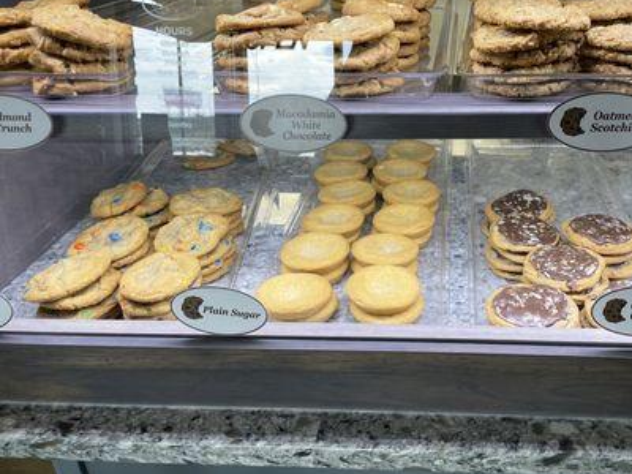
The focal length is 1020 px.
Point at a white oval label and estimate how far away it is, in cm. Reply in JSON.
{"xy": [604, 122], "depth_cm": 76.5}
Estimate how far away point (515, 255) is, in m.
1.104
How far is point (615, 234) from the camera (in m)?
1.119
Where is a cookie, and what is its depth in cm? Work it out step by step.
Location: (82, 27)
Endpoints: (32, 15), (131, 40)
Apparent span = √((131 − 32)² + (40 − 15)²) = 102 px
Physical span ≈ 8.4 cm
Distance from the camera = focal length × physical span / apparent span = 1020 × 8.4 / 102 = 84.0 cm
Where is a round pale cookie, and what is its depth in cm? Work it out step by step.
Location: (531, 307)
Endpoints: (485, 304), (577, 312)
Apparent span = √((577 − 485)² + (312 − 304)²) = 92 px
Physical span ≈ 8.9 cm
Distance from the camera = focal length × physical span / apparent span = 1020 × 8.9 / 92 = 98.7 cm
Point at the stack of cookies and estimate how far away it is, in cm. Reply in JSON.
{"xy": [523, 38], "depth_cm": 83.4}
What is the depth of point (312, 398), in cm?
86.0
